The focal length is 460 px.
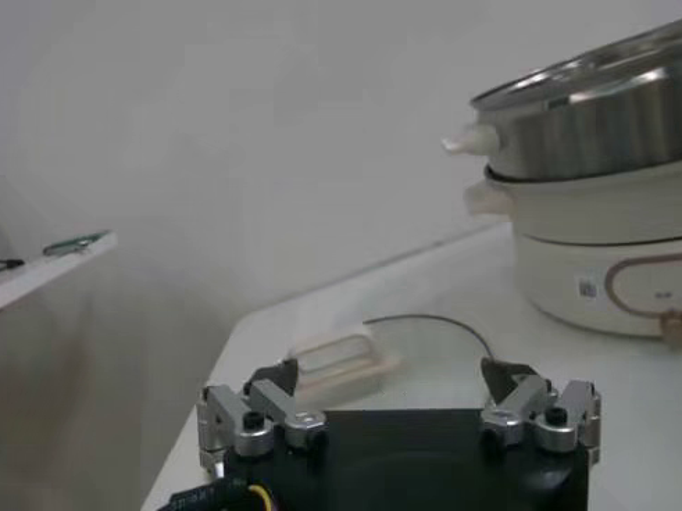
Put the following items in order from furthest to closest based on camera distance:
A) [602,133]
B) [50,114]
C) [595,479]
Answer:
[50,114]
[602,133]
[595,479]

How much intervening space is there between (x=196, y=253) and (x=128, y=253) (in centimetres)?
11.3

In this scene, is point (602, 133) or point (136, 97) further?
point (136, 97)

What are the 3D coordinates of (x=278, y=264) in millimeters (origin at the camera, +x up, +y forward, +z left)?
(-15, 775, 104)

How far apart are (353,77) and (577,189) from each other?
44.4 cm

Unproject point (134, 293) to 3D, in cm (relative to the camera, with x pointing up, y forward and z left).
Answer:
(-6.5, 79.5, 35.1)

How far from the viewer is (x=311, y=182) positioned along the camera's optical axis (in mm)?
736

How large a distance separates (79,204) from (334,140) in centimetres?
42.2

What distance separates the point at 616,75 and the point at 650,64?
0.065 feet

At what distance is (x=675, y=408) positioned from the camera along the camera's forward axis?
0.290 m

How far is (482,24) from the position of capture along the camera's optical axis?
0.662 metres

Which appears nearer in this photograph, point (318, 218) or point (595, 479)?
point (595, 479)

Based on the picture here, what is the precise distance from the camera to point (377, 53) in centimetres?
67.9

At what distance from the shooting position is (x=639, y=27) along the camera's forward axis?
654mm

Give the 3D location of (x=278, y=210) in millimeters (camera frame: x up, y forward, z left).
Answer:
(73, 750, 100)

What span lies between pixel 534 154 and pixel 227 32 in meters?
0.515

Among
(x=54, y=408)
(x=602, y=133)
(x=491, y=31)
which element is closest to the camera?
(x=602, y=133)

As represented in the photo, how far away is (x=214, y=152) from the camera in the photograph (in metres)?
0.727

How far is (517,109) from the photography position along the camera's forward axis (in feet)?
1.169

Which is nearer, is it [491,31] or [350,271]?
[491,31]

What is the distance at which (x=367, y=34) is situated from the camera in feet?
2.204

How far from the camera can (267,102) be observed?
70.4 cm

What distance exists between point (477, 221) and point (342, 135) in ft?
0.856
